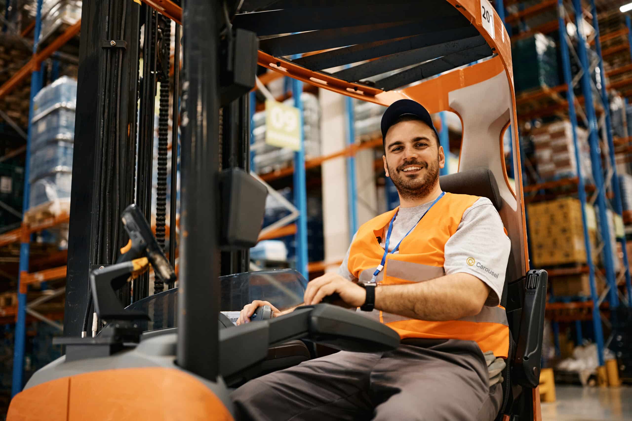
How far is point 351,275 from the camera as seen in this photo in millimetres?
2094

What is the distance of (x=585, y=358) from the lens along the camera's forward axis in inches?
315

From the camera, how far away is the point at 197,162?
1059 mm

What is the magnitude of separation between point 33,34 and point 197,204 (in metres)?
8.74

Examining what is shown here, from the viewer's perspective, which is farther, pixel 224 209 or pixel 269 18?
pixel 269 18

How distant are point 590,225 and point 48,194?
313 inches

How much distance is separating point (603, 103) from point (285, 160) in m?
6.25

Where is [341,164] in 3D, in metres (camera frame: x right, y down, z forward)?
(0.41, -0.75, 8.29)

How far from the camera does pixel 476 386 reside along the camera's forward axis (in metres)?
1.54

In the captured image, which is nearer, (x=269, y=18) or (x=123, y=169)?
(x=269, y=18)

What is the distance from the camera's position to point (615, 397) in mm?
6367

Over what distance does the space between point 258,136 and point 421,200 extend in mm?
6108

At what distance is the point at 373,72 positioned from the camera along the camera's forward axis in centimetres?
232

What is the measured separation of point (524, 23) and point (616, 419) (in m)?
7.67

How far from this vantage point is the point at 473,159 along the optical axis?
2.22m

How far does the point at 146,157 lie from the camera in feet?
8.00

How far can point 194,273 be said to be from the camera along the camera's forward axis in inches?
40.2

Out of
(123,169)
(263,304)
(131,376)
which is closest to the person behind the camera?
(131,376)

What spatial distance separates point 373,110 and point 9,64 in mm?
5750

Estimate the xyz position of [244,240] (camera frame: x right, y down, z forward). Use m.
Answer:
(-0.15, 0.06, 1.06)

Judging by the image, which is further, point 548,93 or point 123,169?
point 548,93

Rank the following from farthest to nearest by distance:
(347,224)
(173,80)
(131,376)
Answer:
1. (347,224)
2. (173,80)
3. (131,376)

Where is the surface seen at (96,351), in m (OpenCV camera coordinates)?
(-0.50, 0.32, 1.16)
